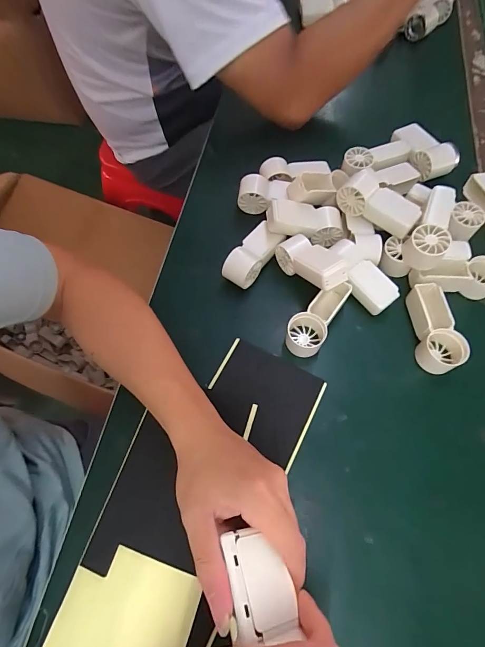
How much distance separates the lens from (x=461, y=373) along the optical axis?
35.9 cm

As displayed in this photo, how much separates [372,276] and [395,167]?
7.02 inches

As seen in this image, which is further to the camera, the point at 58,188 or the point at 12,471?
the point at 58,188

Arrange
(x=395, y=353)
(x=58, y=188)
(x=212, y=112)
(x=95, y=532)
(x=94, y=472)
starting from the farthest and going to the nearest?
(x=58, y=188) → (x=212, y=112) → (x=395, y=353) → (x=94, y=472) → (x=95, y=532)

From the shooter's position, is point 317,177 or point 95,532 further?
point 317,177

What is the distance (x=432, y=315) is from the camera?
1.180 ft

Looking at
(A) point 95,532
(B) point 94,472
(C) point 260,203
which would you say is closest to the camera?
(A) point 95,532

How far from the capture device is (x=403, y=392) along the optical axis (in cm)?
35.2

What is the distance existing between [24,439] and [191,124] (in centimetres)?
60.5

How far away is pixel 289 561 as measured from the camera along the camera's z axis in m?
0.218

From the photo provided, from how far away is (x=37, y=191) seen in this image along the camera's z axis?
34.04 inches

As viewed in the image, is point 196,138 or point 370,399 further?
point 196,138

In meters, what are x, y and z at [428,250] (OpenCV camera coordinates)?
(0.195, -0.076, 0.354)

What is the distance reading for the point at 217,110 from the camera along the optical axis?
0.620 metres

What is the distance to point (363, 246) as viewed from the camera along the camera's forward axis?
1.264 ft

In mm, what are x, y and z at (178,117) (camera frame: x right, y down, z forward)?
(-121, -389, 639)

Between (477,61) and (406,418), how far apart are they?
26.95 inches

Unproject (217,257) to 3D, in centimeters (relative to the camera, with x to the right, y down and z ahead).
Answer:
(-3.1, -8.2, 42.0)

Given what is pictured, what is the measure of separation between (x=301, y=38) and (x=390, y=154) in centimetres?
19.2

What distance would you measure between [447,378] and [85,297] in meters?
0.375

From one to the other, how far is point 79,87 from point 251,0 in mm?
337

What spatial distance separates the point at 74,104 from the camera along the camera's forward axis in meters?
1.228

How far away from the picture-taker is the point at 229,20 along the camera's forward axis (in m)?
0.387
